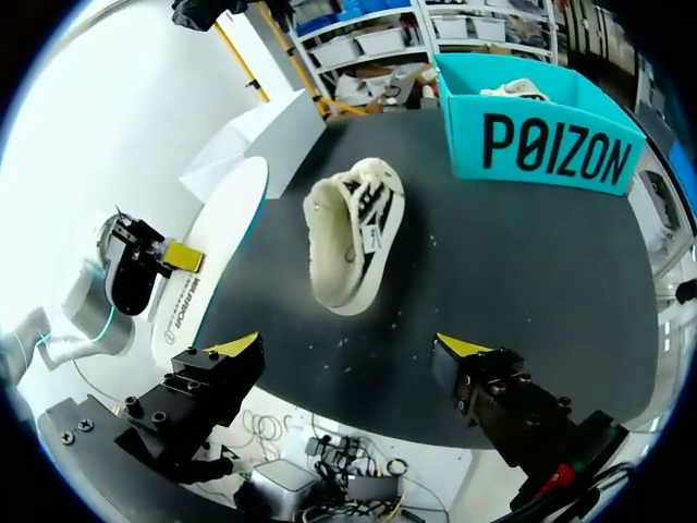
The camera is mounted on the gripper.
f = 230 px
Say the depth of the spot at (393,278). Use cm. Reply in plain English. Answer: Measured from the camera, the spot at (393,278) is 30.6 cm away.
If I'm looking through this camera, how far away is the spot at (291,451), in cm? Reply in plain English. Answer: From the viewpoint of this photo, the spot at (291,451) is 79.5 cm away.
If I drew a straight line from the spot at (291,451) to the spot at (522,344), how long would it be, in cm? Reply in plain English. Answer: Between the spot at (291,451) and the spot at (522,344), the distance is 113.0 cm.
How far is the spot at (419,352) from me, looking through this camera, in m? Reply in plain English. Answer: The distance from the camera to the spot at (419,352) is 0.247 m.
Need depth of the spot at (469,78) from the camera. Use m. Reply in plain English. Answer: Along the camera's viewing axis, the spot at (469,78) is 0.356 m out.
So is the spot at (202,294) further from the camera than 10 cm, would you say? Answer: Yes
